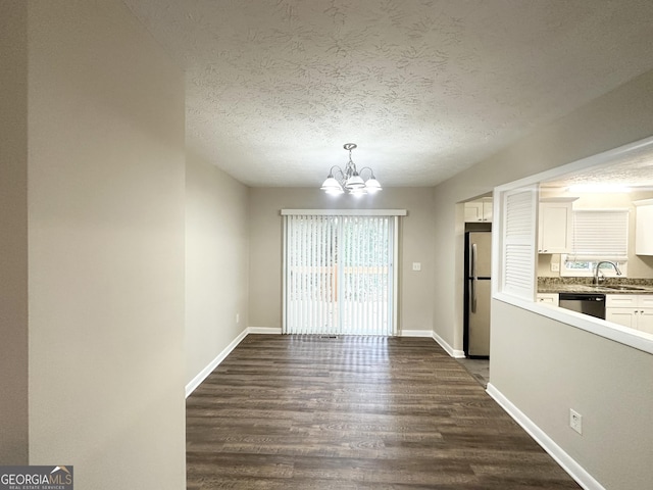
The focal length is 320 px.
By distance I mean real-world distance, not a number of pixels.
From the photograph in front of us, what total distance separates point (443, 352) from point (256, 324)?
304cm

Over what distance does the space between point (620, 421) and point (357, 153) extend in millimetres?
2735

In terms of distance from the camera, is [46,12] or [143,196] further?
[143,196]

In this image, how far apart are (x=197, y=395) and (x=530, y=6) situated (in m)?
3.81

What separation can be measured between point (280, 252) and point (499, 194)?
3.46 metres

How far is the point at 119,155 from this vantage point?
1.18 metres

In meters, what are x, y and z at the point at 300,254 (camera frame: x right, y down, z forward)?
(-0.44, 0.16, 5.46)

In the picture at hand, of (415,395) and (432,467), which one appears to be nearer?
(432,467)

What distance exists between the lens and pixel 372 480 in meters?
2.13

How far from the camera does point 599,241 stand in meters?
4.52

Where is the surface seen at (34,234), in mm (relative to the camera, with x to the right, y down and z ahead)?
(-753, -28, 831)

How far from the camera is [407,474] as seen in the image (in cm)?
219

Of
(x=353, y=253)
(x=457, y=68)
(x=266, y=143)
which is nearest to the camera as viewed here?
(x=457, y=68)

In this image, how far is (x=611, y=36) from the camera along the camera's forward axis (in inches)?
52.7

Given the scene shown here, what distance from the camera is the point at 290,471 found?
2211 millimetres

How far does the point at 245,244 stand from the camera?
530 cm

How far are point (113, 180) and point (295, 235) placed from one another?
4326 mm

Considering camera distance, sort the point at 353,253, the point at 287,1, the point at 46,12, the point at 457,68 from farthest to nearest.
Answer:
the point at 353,253
the point at 457,68
the point at 287,1
the point at 46,12

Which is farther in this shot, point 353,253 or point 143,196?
point 353,253

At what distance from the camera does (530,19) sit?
1.25 meters

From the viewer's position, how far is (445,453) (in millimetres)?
2400

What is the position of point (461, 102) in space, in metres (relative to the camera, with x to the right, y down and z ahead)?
(0.84, -0.89, 2.01)

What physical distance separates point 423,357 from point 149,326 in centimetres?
385
